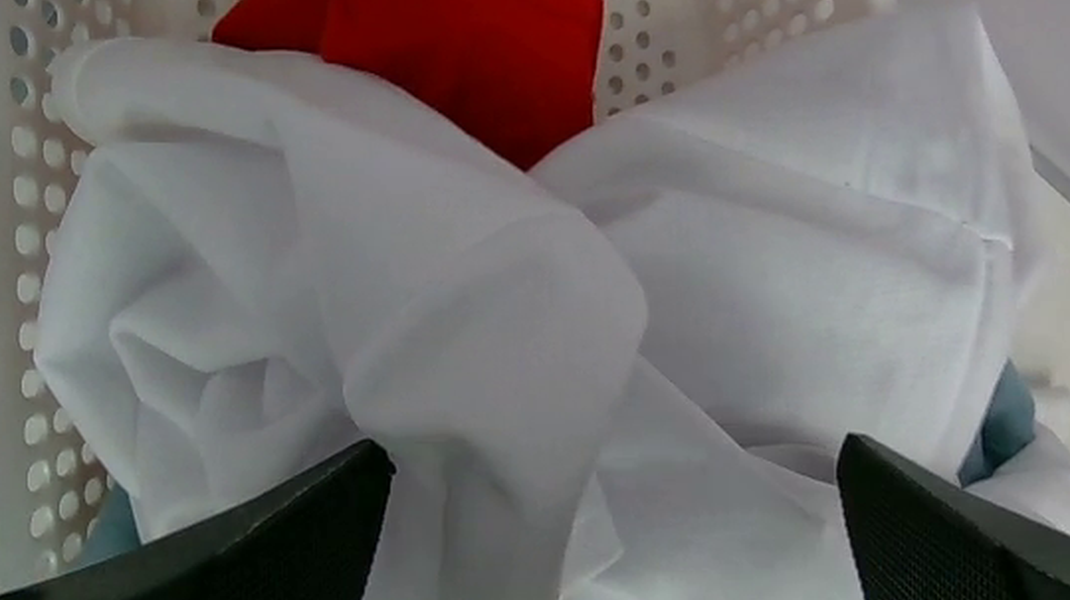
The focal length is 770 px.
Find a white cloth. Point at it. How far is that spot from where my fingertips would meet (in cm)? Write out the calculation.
Where the fingertips would meet: pixel (603, 440), depth ≈ 14.9 cm
White cloth: pixel (769, 270), depth ≈ 17.2 cm
Ahead = object depth - fingertip depth = 17.2 - 14.9 = 2.3 cm
Right of the fingertips ≈ 3.7 cm
Down from the fingertips ≈ -3.5 cm
Straight-line distance = √(ahead² + right² + down²) = √(2.3² + 3.7² + (-3.5)²) = 5.6 cm
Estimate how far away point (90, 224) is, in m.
0.145
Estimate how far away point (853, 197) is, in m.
0.186
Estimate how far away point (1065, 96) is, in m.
0.323
